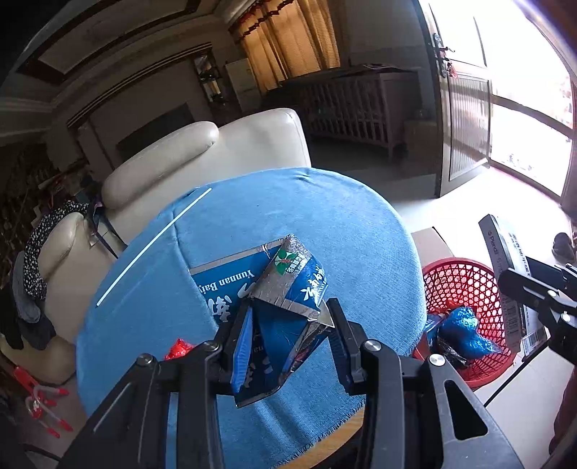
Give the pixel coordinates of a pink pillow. No pink pillow in this image
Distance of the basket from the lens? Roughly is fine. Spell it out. Thirty-three centimetres
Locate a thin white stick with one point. (151, 243)
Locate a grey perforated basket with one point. Grey perforated basket not visible
